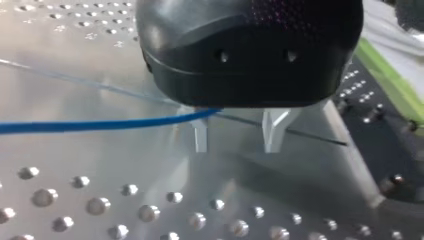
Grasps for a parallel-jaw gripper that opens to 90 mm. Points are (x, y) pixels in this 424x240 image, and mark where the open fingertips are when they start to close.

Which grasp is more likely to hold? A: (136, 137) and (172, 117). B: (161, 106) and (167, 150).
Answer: B

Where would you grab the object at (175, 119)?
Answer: [[151, 110], [159, 145]]

